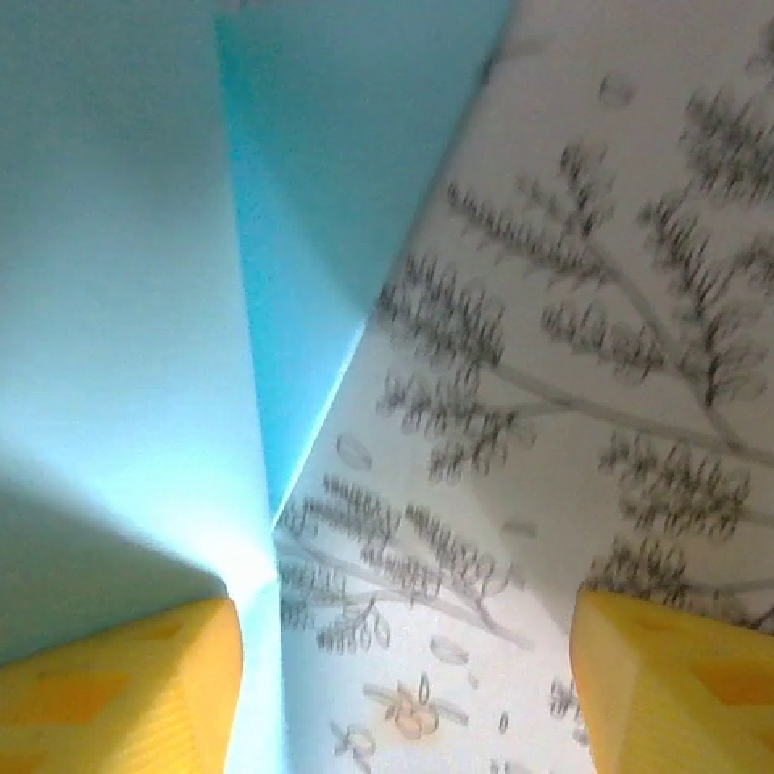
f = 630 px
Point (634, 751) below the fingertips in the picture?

Yes.

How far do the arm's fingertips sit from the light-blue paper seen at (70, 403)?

I estimate 5.8 centimetres.

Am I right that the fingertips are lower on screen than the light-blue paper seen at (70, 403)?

Yes.

